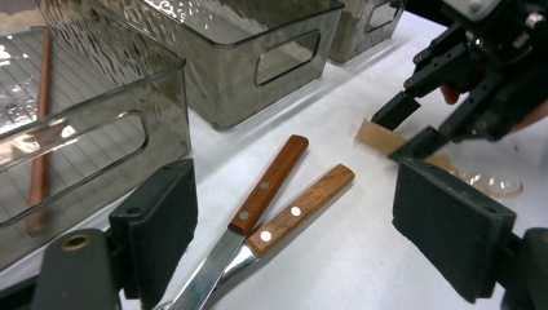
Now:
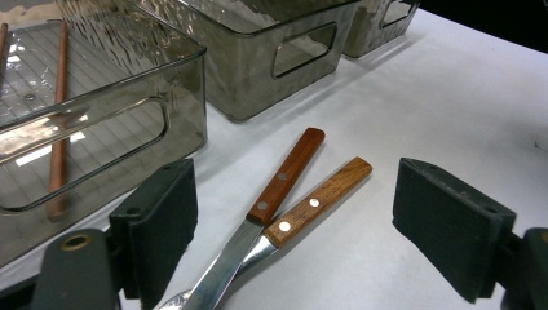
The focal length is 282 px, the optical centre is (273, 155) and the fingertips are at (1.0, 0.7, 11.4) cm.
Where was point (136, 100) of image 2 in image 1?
[118, 112]
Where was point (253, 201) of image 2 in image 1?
[235, 211]
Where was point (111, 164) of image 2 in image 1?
[94, 176]
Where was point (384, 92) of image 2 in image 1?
[369, 97]
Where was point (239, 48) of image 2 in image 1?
[220, 59]
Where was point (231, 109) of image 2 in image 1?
[216, 117]
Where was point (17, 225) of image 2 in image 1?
out of view
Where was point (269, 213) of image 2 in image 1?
[251, 223]
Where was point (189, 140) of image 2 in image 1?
[173, 149]
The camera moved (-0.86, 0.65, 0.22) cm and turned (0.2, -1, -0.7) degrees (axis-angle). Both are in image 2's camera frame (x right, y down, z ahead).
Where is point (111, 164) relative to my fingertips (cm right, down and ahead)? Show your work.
In image 1: (94, 176)
Lens distortion: small, but the point shifts too little to triangulate reliably
Depth by eye ≈ 15.2 cm
Right of the camera = (x − centre x) × depth ÷ focal length = (111 − 273) × 15.2 ÷ 282 = -8.7 cm
Down from the camera = (y − centre y) × depth ÷ focal length = (164 − 155) × 15.2 ÷ 282 = 0.5 cm
Offset = (right, down, depth) − fingertips = (-8.7, 0.5, 15.2) − (1.0, 0.7, 11.4) = (-9.7, -0.2, 3.8) cm
If I closed now, would that point be between the fingertips? no
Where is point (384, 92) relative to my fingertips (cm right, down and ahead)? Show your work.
In image 1: (369, 97)
Lens distortion: small
Corrected for the turn = (369, 97) rotated by (-0.2, 1, 0.7) degrees = (375, 99)
Parallax in x = 375 − 384 = -9 px, too small to triangulate
Depth by eye ≈ 29.6 cm
Right of the camera = (x − centre x) × depth ÷ focal length = (384 − 273) × 29.6 ÷ 282 = 11.7 cm
Down from the camera = (y − centre y) × depth ÷ focal length = (92 − 155) × 29.6 ÷ 282 = -6.6 cm
Offset = (right, down, depth) − fingertips = (11.7, -6.6, 29.6) − (1.0, 0.7, 11.4) = (10.7, -7.3, 18.2) cm
If I closed now, would that point be between the fingertips? no
